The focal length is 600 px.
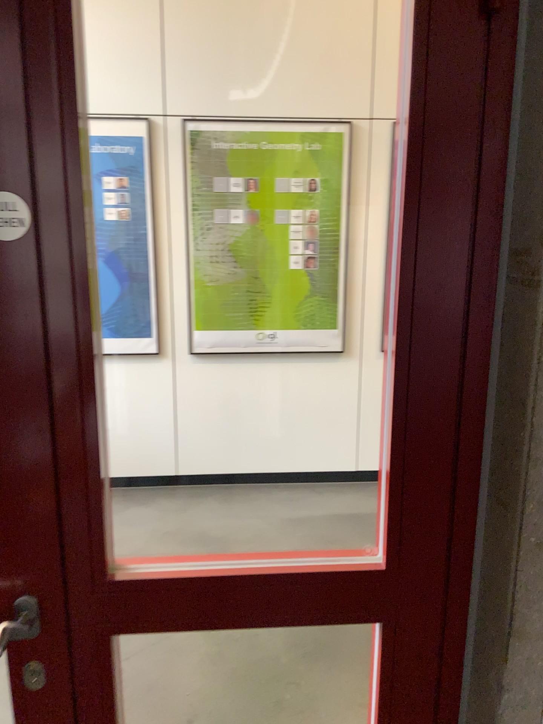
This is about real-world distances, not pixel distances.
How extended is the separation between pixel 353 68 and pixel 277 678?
297 centimetres

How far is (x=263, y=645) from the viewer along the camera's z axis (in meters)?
2.29

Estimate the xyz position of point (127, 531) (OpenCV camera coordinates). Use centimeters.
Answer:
(-75, 93, 315)

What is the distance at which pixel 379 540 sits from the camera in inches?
36.4

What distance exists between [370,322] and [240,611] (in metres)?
2.91

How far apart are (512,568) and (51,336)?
2.28ft

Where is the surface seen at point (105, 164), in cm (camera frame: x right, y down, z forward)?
(-91, -104, 330)

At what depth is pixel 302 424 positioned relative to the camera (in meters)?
3.71

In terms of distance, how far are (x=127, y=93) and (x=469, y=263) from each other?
9.69 feet

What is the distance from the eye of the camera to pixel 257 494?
361cm

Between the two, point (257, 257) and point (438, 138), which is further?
point (257, 257)

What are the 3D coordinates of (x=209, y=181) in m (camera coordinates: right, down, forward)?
(-0.34, -0.97, 3.36)

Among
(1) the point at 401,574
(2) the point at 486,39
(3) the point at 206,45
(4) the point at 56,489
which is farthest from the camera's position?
(3) the point at 206,45

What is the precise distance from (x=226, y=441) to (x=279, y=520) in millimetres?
631

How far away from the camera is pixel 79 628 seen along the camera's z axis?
0.88 m

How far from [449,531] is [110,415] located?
294 centimetres

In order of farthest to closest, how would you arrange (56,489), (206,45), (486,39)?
(206,45) > (56,489) > (486,39)

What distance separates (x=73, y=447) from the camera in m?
0.81

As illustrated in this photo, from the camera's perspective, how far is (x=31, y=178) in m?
0.75

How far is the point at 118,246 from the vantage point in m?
3.47

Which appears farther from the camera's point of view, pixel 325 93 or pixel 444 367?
pixel 325 93

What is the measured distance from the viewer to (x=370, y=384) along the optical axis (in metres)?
3.73

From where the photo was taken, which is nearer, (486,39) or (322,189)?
(486,39)
